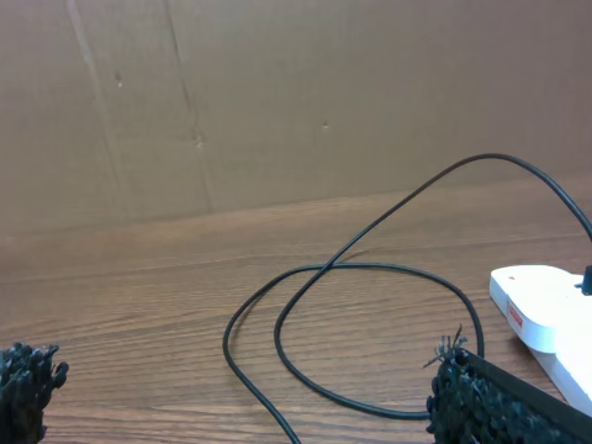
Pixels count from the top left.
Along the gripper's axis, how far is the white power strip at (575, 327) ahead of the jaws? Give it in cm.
13.6

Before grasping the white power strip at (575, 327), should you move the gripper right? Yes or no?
yes

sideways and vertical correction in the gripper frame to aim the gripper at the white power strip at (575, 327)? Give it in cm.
21.3 to the right; 10.0 down

